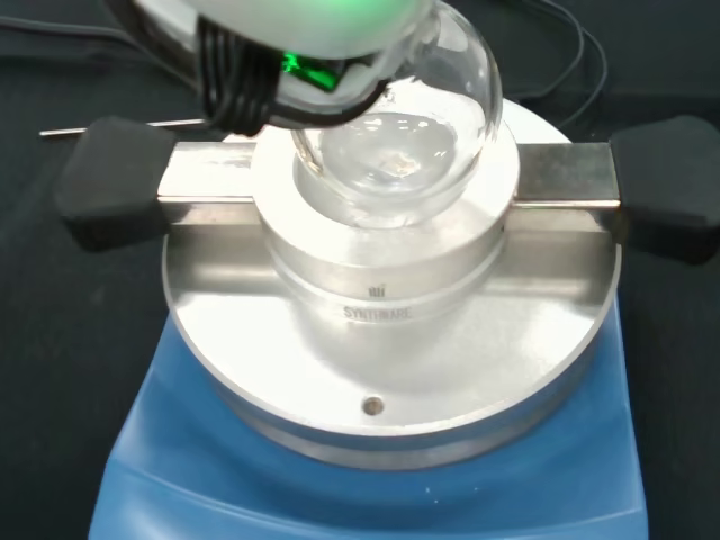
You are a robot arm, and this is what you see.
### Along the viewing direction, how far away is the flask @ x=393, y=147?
It's about 16.5 cm away.

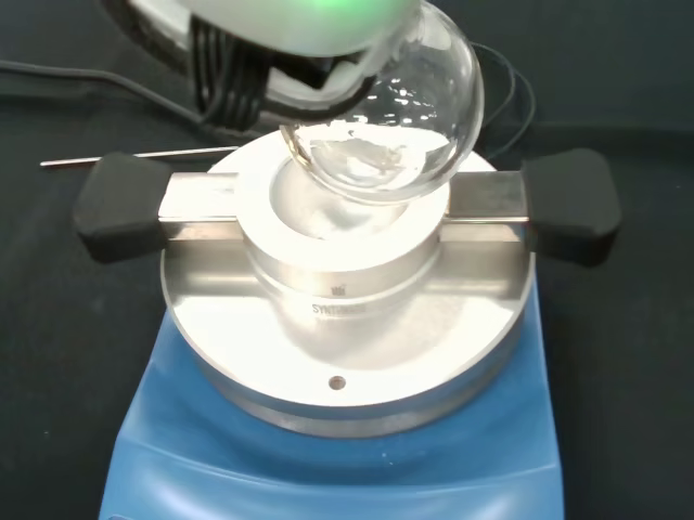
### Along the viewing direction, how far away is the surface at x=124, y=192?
It's about 24.6 cm away.

